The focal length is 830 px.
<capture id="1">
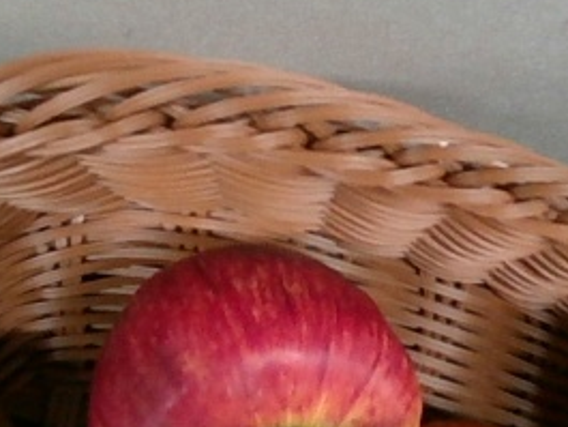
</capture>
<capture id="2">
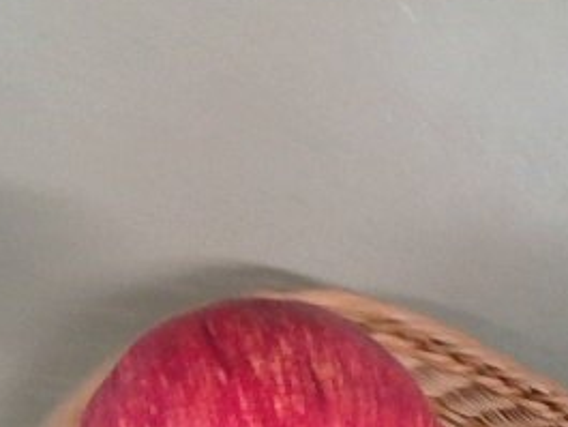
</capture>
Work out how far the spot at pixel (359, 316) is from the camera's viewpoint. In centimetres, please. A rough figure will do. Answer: 35
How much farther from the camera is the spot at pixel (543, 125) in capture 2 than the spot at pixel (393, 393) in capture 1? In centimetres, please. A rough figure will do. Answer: 24
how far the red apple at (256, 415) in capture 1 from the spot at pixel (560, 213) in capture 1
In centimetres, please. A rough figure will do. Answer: 7
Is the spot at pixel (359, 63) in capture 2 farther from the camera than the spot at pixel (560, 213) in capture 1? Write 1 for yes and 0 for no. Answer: 1
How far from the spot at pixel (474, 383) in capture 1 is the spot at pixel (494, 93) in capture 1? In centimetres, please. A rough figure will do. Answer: 8
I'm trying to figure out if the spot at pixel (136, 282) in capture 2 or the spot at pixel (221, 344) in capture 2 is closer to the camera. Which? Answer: spot at pixel (221, 344) in capture 2
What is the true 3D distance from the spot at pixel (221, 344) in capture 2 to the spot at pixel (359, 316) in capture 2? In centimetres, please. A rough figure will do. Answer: 21
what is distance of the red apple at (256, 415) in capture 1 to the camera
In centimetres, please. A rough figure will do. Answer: 16
